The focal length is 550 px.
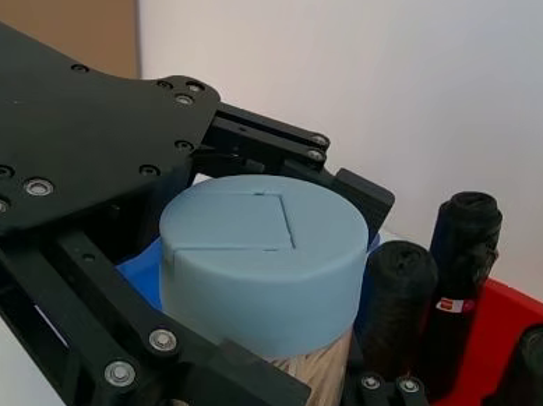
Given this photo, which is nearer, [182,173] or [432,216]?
[182,173]

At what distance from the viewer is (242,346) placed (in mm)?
113

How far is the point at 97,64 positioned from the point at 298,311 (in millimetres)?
811

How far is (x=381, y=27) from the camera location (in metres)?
0.546

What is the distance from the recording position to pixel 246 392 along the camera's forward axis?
0.299 feet

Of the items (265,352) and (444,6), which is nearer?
(265,352)

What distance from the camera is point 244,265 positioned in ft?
0.348

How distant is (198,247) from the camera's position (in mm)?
110

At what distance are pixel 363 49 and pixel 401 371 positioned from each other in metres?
0.363

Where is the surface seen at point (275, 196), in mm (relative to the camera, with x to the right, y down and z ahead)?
(1, -2, 129)

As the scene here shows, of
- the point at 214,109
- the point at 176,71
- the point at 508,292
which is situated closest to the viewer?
the point at 214,109

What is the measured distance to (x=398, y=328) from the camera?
0.954 feet

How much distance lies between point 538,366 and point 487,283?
0.727 feet

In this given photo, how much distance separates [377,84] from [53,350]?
20.34 inches

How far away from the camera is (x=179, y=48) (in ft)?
2.617

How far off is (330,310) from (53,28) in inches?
30.68

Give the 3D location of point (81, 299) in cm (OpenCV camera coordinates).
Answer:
(-3.5, 1.8, 10.1)

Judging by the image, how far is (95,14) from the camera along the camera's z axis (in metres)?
0.796

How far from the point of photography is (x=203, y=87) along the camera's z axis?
0.166 meters

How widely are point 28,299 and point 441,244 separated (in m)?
0.308

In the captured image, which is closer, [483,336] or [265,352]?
[265,352]

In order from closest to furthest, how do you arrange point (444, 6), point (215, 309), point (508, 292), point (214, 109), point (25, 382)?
point (215, 309) → point (214, 109) → point (25, 382) → point (508, 292) → point (444, 6)

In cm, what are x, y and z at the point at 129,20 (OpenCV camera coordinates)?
(-22.4, -28.7, 83.8)
